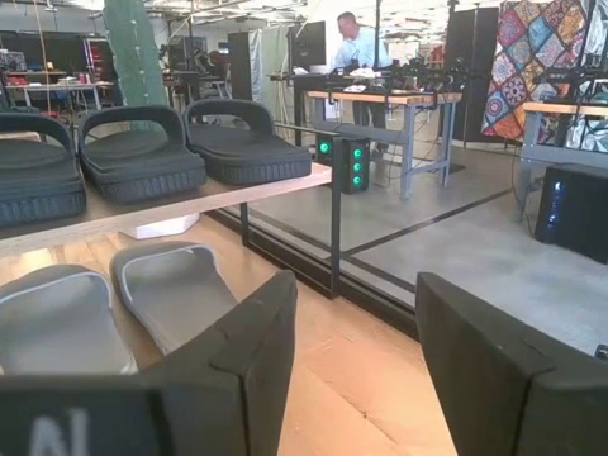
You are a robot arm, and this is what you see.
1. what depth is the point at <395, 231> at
approximately 2.78m
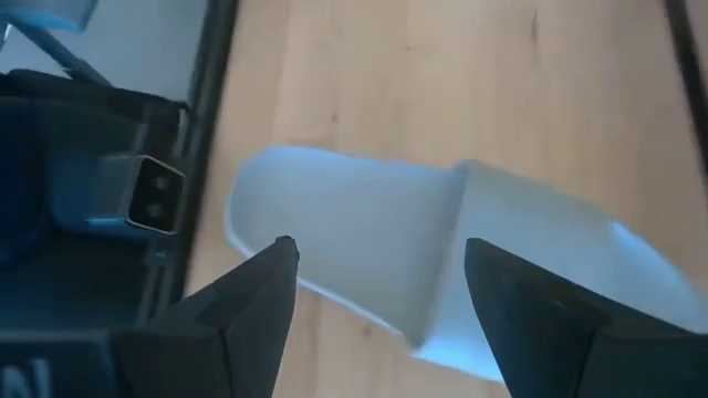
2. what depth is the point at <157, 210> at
approximately 0.23m
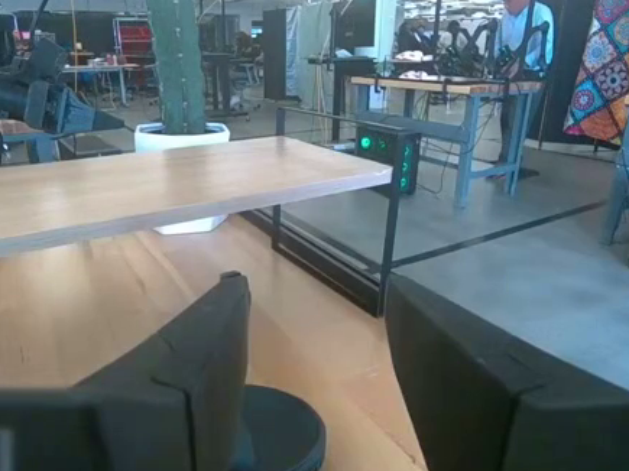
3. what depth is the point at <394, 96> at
approximately 3.99m
